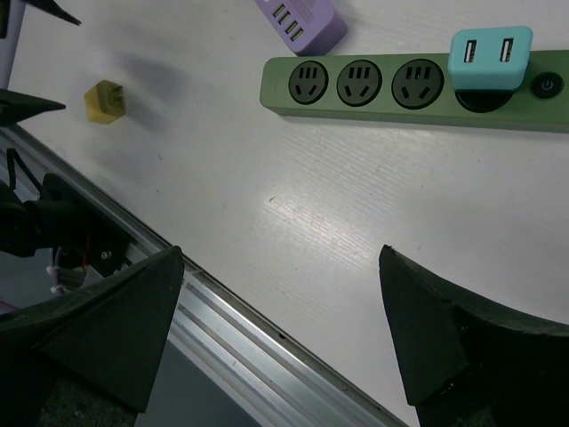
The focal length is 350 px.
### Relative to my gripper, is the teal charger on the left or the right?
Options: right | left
right

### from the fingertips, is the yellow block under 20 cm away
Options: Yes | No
No

